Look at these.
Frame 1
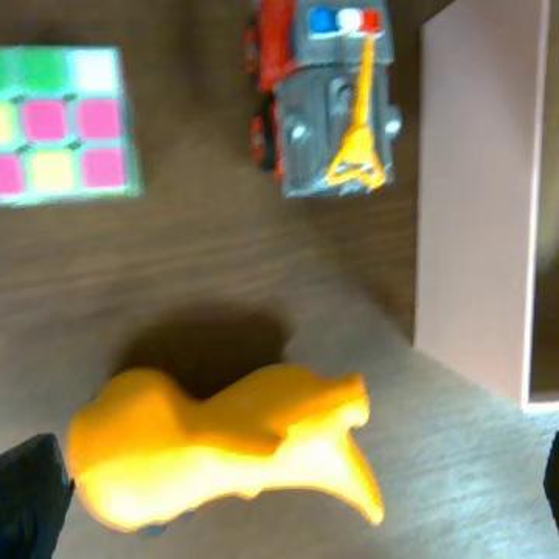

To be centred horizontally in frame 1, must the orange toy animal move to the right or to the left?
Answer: Right.
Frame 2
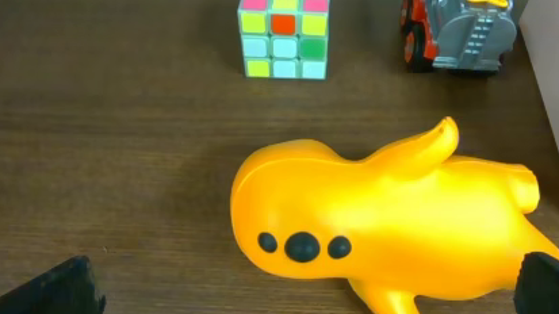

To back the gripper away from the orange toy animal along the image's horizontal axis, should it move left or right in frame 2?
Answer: Left.
